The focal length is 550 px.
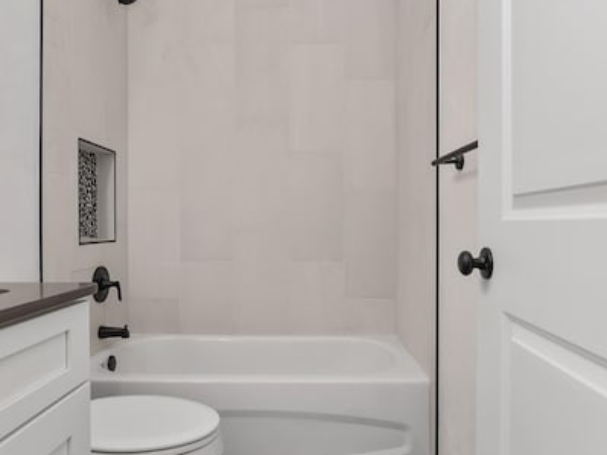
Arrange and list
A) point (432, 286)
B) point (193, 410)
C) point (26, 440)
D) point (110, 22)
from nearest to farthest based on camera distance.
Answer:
1. point (26, 440)
2. point (193, 410)
3. point (432, 286)
4. point (110, 22)

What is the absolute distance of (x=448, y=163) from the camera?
1.82m

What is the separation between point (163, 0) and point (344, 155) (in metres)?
1.24

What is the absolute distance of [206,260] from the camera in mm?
2864

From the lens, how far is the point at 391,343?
270cm

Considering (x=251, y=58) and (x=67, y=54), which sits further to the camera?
(x=251, y=58)

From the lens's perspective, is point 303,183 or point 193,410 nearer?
point 193,410

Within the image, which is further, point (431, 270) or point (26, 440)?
point (431, 270)

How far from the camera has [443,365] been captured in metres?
1.98

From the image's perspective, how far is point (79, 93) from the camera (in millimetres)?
2237

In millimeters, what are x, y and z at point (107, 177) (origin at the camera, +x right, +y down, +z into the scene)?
(-959, -246, 2665)

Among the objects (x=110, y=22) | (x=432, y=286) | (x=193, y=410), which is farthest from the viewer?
(x=110, y=22)

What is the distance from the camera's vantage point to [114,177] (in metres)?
2.67

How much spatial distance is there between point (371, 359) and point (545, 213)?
6.82 feet

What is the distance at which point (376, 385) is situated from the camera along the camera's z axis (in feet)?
7.01

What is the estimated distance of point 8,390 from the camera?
2.50 ft

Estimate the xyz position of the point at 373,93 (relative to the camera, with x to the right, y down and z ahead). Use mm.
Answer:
(366, -701, 2845)

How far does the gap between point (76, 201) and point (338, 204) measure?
1281mm

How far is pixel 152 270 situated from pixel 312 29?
1506 mm

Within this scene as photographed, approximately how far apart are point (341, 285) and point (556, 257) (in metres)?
2.19

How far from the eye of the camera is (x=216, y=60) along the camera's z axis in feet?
9.33

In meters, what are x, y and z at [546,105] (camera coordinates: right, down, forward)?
(0.33, -0.16, 0.73)

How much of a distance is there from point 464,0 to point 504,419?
50.3 inches
